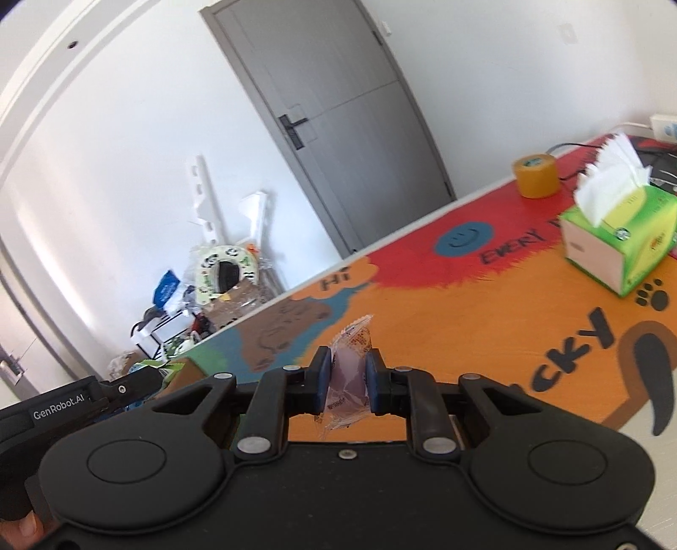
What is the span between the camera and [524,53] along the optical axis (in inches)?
25.09

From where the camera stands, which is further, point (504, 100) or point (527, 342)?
point (504, 100)

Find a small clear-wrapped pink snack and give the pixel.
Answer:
(349, 372)

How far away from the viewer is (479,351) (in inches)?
10.66

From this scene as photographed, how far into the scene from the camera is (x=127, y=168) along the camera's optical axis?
1.577 m

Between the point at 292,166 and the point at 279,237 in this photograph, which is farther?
the point at 279,237

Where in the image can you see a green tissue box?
(622,229)

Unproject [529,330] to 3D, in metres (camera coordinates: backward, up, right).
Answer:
(-0.257, -0.047, 0.169)

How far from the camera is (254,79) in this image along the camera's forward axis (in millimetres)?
1498

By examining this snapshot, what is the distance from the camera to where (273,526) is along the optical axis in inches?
1.44

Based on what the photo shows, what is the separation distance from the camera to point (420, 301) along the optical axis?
376 millimetres

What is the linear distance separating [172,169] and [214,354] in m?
1.615

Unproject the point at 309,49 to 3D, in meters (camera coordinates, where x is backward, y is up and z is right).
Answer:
(-1.461, 1.325, -0.220)

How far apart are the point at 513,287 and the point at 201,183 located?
71.10 inches

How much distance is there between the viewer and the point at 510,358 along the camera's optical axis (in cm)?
24.6

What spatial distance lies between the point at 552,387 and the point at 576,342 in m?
0.050

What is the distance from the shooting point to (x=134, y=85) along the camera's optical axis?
1354 mm

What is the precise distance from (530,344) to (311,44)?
189.5cm

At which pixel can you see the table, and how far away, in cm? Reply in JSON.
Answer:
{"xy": [466, 313], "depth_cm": 32.0}

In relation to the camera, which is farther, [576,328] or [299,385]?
[576,328]
